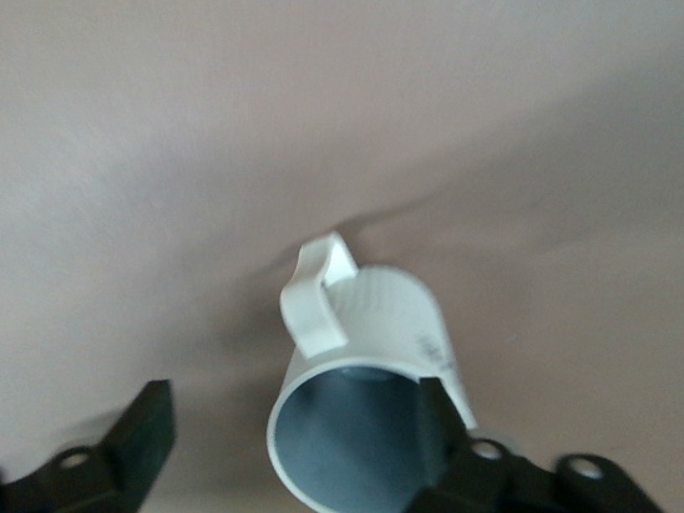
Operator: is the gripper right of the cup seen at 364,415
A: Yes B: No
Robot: B: No
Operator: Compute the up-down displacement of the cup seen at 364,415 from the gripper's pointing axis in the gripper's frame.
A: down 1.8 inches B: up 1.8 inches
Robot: A: down 1.8 inches
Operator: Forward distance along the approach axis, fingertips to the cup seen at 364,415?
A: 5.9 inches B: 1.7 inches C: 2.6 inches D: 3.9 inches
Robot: C: 2.6 inches
